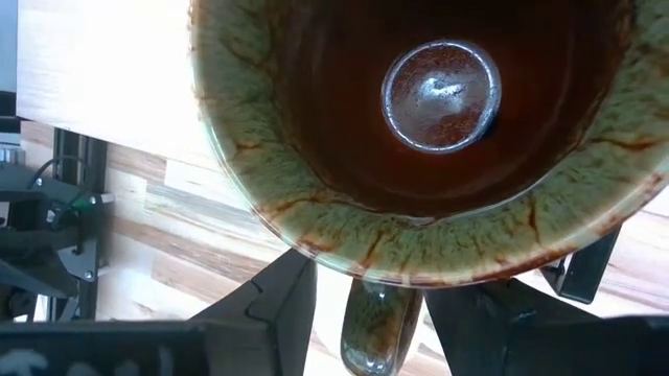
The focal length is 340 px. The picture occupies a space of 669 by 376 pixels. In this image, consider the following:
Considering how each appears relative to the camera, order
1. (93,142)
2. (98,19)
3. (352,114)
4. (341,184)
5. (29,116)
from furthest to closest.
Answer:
(93,142) > (29,116) > (98,19) > (352,114) > (341,184)

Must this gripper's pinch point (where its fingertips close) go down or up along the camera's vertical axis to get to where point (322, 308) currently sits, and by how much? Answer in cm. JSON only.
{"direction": "down", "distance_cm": 11.2}

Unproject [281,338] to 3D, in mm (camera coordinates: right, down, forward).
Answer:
(-11, 30, 68)

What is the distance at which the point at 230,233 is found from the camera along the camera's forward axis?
40.3cm

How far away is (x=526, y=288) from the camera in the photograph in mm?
68

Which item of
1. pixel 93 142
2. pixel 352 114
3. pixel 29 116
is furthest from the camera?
pixel 93 142

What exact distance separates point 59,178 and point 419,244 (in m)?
0.564

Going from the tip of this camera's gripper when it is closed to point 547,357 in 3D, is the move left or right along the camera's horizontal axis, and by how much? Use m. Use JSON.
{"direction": "right", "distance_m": 0.022}

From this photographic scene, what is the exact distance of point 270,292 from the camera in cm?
6.9

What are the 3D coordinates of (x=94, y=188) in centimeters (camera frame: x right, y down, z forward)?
(-32.6, -0.1, 45.5)

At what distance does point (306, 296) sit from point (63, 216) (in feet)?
1.636

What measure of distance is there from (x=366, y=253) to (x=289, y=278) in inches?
0.75

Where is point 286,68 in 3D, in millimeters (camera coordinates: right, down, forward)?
(-14, -36, 100)

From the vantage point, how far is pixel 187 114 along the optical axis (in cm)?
22.1

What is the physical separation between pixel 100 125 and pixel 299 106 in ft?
0.721

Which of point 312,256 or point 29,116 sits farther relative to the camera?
point 29,116

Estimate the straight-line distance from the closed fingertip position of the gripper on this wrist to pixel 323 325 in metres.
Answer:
0.297

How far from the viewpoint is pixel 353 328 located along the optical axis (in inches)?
3.41

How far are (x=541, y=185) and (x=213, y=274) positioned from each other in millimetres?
416

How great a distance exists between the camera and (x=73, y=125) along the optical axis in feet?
0.851

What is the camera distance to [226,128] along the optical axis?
78mm

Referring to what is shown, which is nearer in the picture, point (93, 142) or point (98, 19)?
point (98, 19)

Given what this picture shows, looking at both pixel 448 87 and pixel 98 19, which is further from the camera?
pixel 98 19

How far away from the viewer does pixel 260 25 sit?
88 millimetres

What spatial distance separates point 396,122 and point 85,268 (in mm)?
520

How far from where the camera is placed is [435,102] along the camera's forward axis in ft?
0.422

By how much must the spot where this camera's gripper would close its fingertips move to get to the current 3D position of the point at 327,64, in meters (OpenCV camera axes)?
(-0.013, -0.061, 0.006)
